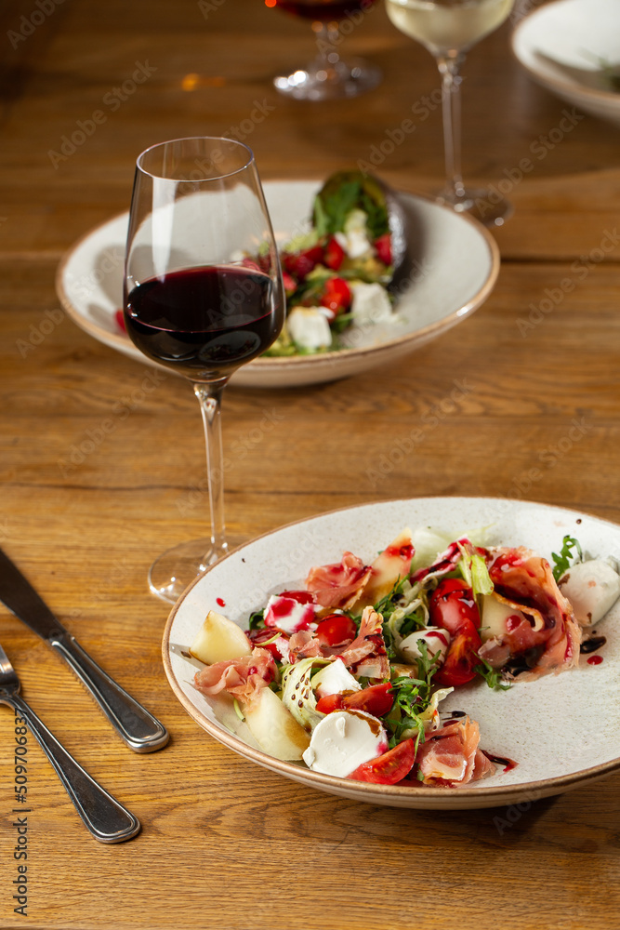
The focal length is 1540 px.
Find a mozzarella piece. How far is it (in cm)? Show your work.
Pixel: (345, 742)
Edge pixels: (304, 761), (382, 725)
Apparent size = √((382 − 304)² + (761 − 725)²) = 86 px
Actual size ≈ 3.4 cm
Depth = focal length × actual size ÷ apparent size = 1540 × 3.4 ÷ 86 = 60.9 cm
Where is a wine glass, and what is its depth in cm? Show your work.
Pixel: (199, 298)
Edge pixels: (173, 599), (203, 138)
Apparent size = √((203 − 173)² + (599 − 138)²) = 462 px
Actual size ≈ 21.1 cm
Depth = focal length × actual size ÷ apparent size = 1540 × 21.1 ÷ 462 = 70.3 cm
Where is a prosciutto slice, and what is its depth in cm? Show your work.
Pixel: (539, 611)
Edge pixels: (512, 549), (548, 671)
Apparent size = √((548 − 512)² + (671 − 549)²) = 127 px
Actual size ≈ 5.6 cm
Depth = focal length × actual size ÷ apparent size = 1540 × 5.6 ÷ 127 = 67.9 cm
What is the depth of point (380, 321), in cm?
96.0
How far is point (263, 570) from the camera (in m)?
0.72
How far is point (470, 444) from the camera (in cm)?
86.5
